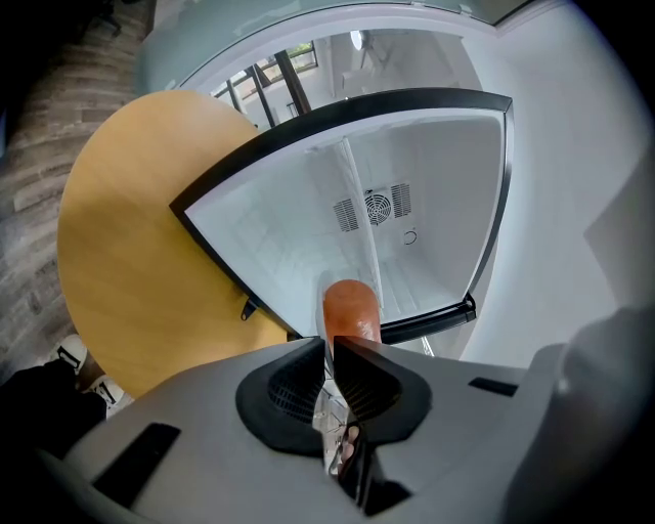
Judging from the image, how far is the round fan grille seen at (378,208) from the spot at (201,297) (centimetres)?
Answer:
41.1 cm.
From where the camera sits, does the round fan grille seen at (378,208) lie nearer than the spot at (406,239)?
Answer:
Yes.
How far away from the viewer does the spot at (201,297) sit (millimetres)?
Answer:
194 mm.
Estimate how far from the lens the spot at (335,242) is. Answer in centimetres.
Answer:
44.5 cm.
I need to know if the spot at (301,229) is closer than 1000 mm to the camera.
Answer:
Yes.
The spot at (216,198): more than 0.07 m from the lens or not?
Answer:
Yes.
